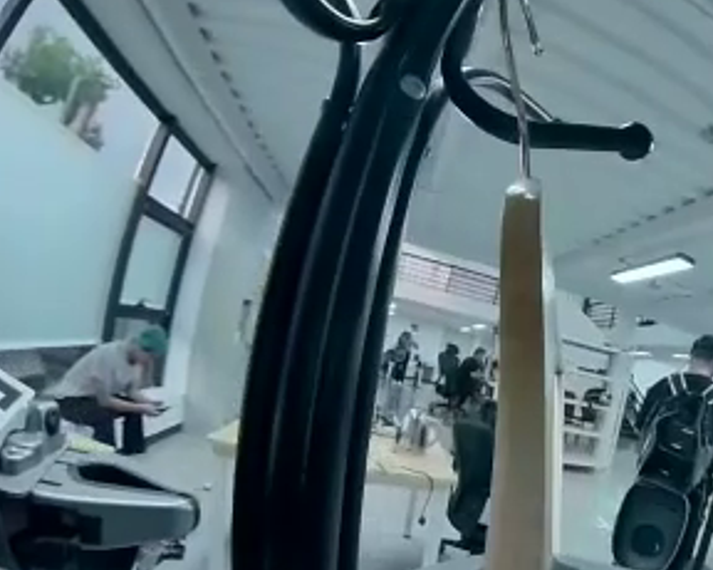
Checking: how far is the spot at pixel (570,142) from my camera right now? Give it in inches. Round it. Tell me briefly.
The z-distance from the camera to the spot at pixel (570,142) is 7 in.

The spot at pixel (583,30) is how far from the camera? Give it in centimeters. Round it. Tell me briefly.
The spot at pixel (583,30) sits 150 cm from the camera.

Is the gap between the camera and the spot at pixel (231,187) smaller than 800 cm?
yes

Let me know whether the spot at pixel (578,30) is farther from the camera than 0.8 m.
yes

